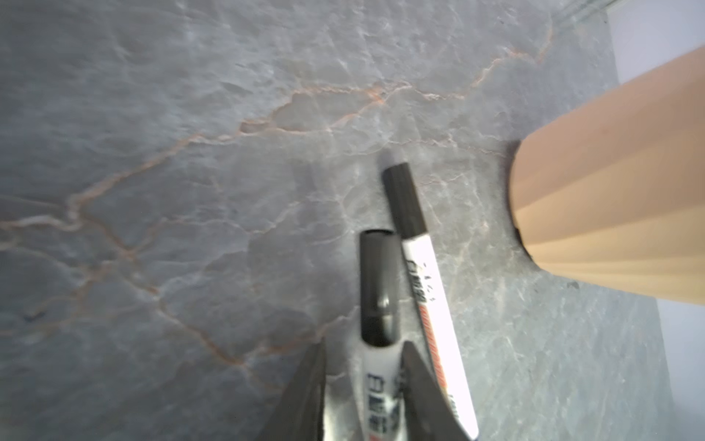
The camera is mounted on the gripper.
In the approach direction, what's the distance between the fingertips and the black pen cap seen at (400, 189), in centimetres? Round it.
Around 5 cm
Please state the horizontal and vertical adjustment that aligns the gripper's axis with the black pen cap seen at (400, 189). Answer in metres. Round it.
Right by 0.02 m, up by 0.05 m
